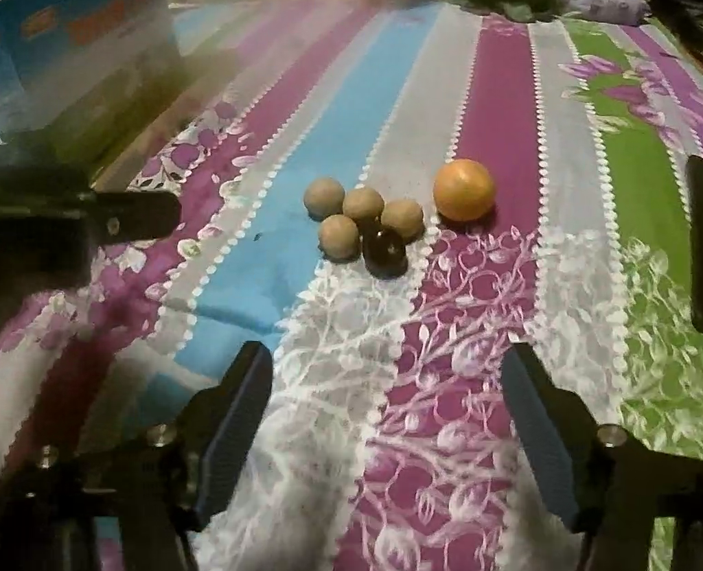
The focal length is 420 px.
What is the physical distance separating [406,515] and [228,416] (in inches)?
3.93

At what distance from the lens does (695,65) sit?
352 mm

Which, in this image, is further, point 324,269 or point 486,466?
point 324,269

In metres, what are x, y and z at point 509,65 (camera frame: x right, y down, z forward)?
(0.155, -0.216, 0.355)

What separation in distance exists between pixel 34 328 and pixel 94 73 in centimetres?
19.5

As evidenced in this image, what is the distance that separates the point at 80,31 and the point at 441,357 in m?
0.33

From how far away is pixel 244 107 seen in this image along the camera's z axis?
35.8 centimetres

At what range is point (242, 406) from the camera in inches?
3.76

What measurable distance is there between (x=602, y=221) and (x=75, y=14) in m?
0.39

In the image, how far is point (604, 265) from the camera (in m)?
0.20

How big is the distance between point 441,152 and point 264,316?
168mm

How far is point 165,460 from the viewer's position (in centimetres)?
7.5

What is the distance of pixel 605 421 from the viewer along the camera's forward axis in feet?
0.51

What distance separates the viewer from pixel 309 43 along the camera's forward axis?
0.45 metres

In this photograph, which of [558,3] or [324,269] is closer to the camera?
[324,269]

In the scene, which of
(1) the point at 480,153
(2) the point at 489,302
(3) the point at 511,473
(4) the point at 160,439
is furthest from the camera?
(1) the point at 480,153

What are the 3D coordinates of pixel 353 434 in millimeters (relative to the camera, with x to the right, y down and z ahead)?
(0, 64, 174)

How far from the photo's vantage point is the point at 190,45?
0.51 m

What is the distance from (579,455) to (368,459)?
0.11 m

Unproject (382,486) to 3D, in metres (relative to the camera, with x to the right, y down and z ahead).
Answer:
(0.011, 0.083, 0.158)

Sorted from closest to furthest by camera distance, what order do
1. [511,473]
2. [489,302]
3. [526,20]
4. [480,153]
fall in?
[511,473] < [489,302] < [480,153] < [526,20]

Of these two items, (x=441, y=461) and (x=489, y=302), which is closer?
(x=441, y=461)

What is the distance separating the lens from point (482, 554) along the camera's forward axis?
134 millimetres
